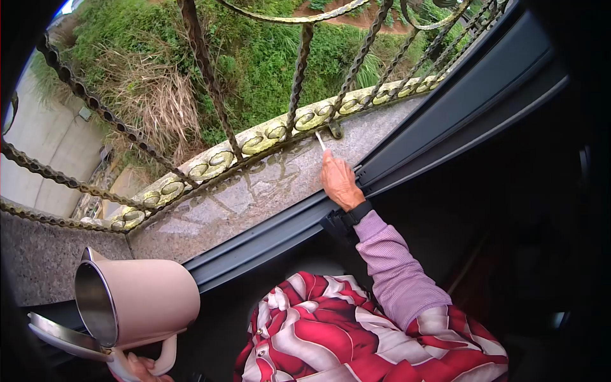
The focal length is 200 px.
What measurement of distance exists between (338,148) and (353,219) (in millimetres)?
228

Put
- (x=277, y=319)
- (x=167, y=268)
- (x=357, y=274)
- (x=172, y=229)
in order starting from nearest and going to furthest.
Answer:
(x=277, y=319), (x=167, y=268), (x=172, y=229), (x=357, y=274)

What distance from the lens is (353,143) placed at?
1.622 feet

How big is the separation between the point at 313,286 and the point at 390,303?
0.161 m

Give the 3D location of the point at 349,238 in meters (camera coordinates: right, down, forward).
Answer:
(0.100, 0.078, 0.343)

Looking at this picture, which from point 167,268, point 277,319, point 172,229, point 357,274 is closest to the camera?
point 277,319

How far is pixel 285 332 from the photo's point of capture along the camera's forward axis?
8.94 inches

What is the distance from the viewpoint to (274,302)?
344 millimetres

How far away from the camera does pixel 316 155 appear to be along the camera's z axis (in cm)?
47.4

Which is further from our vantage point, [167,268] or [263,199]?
[263,199]

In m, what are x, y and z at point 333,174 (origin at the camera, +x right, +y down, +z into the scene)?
(0.070, -0.040, 0.354)

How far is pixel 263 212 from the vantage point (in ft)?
1.406

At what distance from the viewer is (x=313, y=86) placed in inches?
144.11

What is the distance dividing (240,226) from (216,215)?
0.197ft

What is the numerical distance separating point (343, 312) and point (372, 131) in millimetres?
477

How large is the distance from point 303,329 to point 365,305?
0.124 metres

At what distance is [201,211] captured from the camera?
1.361ft

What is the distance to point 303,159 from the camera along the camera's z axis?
1.531 ft

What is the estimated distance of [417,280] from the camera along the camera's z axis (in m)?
0.231

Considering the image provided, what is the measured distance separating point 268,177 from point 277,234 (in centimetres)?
13.4

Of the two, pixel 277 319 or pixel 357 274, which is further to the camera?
pixel 357 274

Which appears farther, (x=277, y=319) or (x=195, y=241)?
(x=195, y=241)

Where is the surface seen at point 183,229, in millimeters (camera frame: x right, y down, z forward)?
(-259, 79, 398)
